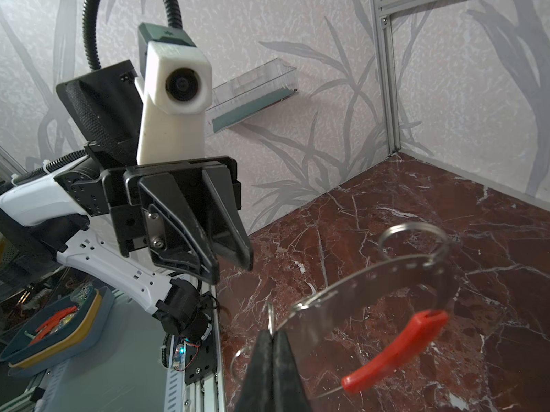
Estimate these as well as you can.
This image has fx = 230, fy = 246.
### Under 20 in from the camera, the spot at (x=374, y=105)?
no

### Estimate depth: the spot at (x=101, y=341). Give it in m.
~0.651 m

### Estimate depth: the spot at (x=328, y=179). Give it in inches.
~33.7 in

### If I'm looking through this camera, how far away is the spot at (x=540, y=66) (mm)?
~420 mm

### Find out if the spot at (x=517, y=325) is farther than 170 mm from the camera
yes

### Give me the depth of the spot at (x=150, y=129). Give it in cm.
~16.1 cm

